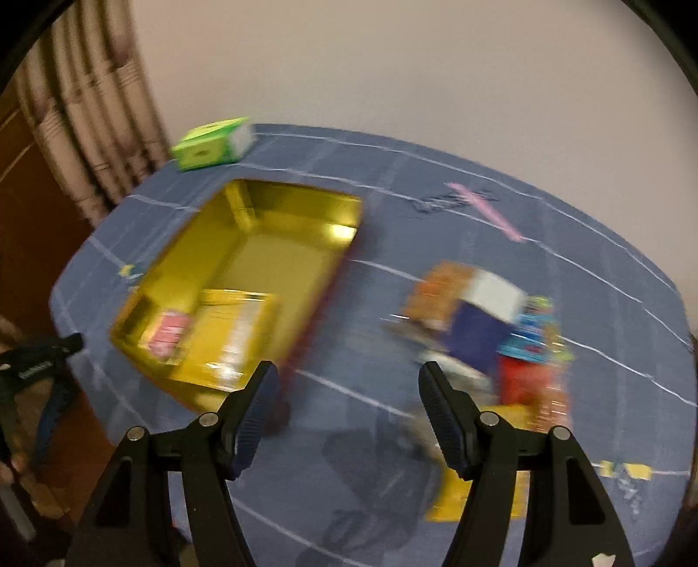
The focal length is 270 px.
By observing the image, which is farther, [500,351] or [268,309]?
[268,309]

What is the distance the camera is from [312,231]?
0.293 meters

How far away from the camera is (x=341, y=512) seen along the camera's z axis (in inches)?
5.83

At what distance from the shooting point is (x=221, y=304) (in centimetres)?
23.1

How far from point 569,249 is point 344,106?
0.449 meters

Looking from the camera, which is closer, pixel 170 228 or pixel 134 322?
pixel 134 322

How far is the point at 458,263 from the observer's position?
0.238 m

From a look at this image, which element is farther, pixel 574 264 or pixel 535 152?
pixel 535 152

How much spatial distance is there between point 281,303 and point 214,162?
13.39 inches

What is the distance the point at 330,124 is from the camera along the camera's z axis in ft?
1.499

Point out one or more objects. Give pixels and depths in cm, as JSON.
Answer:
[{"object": "tin", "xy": [175, 270], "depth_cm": 24.7}, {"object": "yellow packet", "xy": [236, 331], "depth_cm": 21.2}]

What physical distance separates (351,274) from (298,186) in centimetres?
11.4

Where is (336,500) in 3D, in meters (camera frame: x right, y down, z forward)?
(-0.008, 0.147, 0.154)

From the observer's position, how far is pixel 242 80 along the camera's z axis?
1.405 ft

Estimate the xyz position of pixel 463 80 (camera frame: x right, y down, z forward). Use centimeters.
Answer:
(18.0, -33.7, 28.8)

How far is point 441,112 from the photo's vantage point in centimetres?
35.2

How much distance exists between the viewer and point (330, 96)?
0.406 meters

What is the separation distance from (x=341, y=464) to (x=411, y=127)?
0.492 meters
